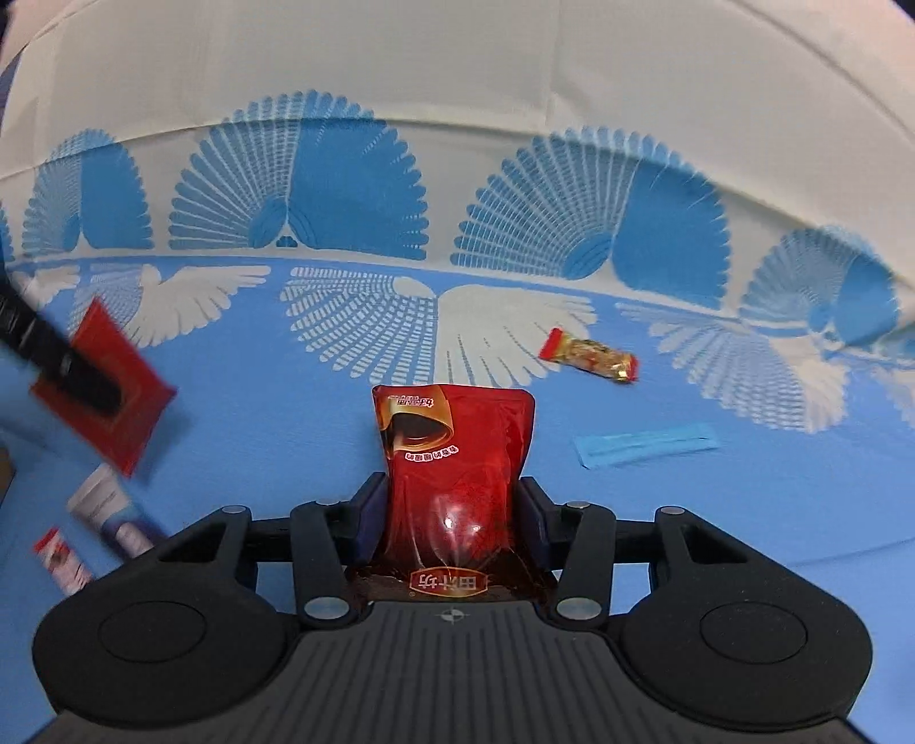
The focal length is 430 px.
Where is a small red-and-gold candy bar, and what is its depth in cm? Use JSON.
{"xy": [589, 355], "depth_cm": 30.1}
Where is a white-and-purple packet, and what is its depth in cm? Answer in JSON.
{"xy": [108, 510], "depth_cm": 17.8}
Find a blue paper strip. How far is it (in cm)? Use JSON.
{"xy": [647, 444], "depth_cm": 24.7}
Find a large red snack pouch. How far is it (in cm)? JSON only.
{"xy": [452, 458], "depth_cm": 14.6}
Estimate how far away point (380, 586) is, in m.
0.109
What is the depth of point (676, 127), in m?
0.296
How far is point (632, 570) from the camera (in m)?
0.176
